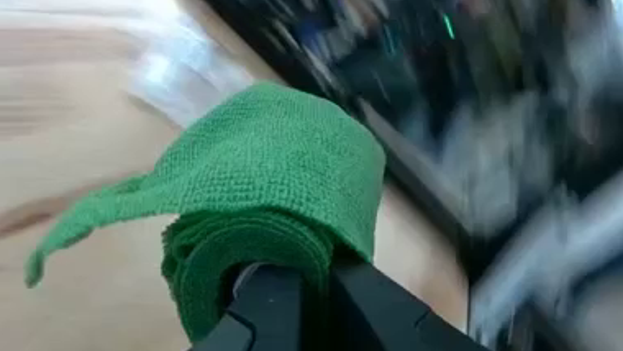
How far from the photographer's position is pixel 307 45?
580 mm

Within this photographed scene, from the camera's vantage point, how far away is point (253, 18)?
1.902 ft

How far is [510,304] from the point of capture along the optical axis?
1.583 ft

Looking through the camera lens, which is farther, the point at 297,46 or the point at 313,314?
the point at 297,46

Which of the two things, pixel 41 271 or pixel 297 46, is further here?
pixel 297 46

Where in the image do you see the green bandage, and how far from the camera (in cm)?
[268, 202], 9.2 cm

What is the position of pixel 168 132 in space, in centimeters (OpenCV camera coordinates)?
(-9.1, -2.7, 32.9)

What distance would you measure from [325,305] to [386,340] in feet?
0.082

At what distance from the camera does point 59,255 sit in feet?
0.664

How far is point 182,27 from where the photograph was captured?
47.5 centimetres

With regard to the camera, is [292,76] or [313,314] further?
[292,76]

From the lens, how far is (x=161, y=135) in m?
0.321

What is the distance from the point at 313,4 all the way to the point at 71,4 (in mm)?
286

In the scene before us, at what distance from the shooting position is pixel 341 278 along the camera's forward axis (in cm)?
9.0

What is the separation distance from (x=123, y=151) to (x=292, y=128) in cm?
19.4

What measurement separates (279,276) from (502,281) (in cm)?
45.5

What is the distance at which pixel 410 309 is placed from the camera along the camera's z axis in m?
0.077

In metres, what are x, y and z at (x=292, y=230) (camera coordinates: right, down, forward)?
(-0.003, 0.009, 0.091)
